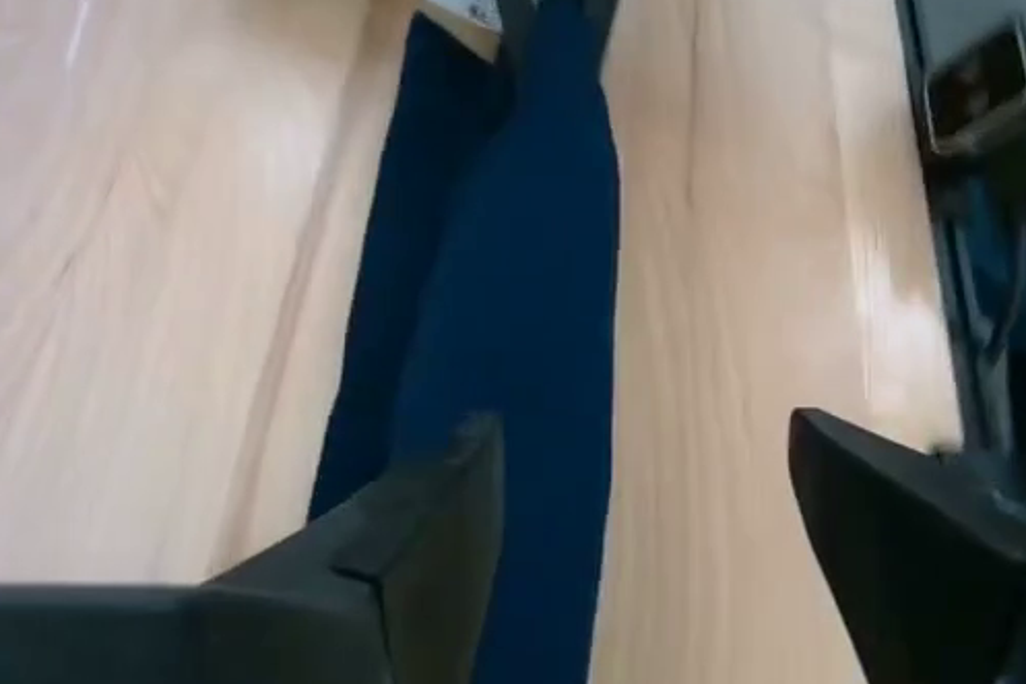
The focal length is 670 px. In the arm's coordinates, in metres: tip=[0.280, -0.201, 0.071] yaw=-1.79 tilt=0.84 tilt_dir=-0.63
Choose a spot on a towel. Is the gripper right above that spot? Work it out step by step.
Towel: pixel (525, 304)
Going straight down, the gripper lands at: (499, 515)
Error right in the picture ≈ 0.002 m
Error up in the picture ≈ 0.058 m
Picture right, in the arm's axes = (cos(yaw), sin(yaw)) = (cos(-1.79), sin(-1.79)) = (-0.217, -0.976)
Picture up, in the arm's axes = (-sin(yaw), cos(yaw)) = (0.976, -0.217)
Move = error right * picture right + error up * picture up = 0.002 * (-0.217, -0.976) + 0.058 * (0.976, -0.217) = (0.056, -0.015) m
Target = tip + move = (0.280, -0.201) + (0.056, -0.015) = (0.336, -0.216) m
Length of the move = sqrt(0.056^2 + (-0.015)^2) = 0.058 m
Lined up (within 0.02 m)? 0.058 >= 0.02, so no
